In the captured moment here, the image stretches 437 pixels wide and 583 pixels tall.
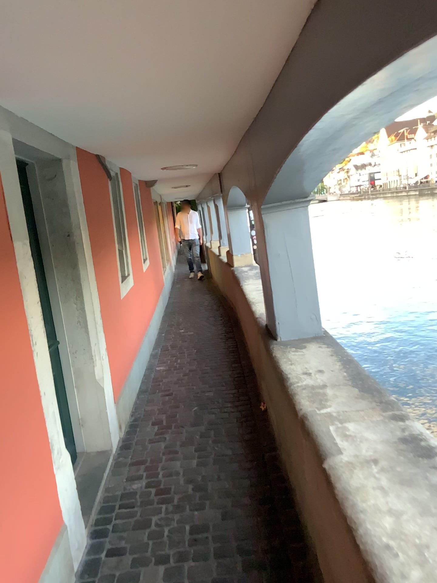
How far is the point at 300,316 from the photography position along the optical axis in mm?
3006

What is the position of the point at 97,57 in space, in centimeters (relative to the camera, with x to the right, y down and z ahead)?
(-35, -66, 141)

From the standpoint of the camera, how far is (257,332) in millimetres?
3666

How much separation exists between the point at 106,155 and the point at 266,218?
1.39m

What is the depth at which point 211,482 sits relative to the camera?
2.70 m

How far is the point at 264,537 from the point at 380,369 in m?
0.95

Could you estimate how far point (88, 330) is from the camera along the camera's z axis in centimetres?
306

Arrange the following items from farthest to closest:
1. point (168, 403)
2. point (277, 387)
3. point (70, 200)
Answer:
point (168, 403) → point (70, 200) → point (277, 387)

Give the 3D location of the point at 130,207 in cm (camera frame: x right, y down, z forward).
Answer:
(-88, -78, 483)

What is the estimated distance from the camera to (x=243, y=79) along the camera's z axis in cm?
181

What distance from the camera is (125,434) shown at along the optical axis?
3.43 metres

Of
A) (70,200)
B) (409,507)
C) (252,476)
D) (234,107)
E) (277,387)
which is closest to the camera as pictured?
(409,507)

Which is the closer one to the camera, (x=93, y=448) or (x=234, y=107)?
(x=234, y=107)

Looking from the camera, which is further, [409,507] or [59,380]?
[59,380]

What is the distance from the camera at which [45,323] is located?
2193 mm

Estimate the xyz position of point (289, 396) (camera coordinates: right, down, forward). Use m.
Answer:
(0.33, 0.52, 2.24)

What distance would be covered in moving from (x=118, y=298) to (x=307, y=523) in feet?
8.25

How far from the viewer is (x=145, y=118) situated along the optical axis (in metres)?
2.34

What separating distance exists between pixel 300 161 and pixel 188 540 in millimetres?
1786

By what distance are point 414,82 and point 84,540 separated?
2281mm

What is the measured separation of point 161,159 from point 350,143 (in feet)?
8.83

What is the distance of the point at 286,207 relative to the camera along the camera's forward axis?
2938 millimetres

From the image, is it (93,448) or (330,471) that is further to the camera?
(93,448)
